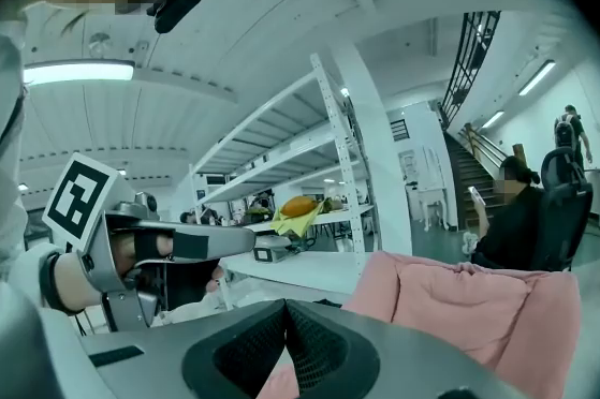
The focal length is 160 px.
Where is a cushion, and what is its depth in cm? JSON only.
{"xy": [298, 206], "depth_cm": 93.1}
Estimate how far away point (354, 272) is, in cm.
98.0
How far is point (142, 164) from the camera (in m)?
2.720
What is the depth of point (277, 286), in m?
1.917
